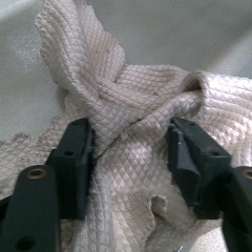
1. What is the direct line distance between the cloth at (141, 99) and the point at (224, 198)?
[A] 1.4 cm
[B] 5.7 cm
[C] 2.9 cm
B
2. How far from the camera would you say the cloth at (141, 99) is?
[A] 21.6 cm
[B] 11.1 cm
B
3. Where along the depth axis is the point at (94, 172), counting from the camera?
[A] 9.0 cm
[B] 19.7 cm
A
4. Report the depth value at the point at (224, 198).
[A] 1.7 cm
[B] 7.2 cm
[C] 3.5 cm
B
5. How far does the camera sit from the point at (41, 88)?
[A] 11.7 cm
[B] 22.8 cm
A
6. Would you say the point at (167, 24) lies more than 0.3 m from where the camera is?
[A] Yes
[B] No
B
